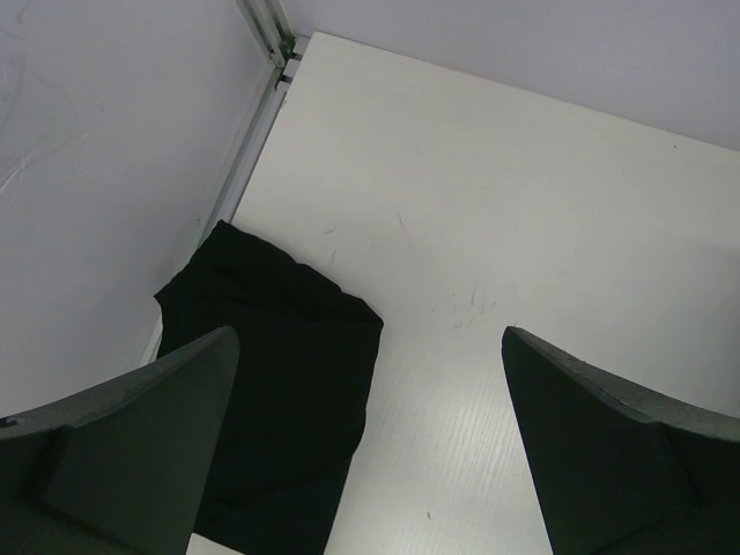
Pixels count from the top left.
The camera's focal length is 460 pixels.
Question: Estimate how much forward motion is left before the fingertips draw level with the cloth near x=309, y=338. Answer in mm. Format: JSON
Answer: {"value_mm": 138}

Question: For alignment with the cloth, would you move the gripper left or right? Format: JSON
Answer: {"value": "left"}

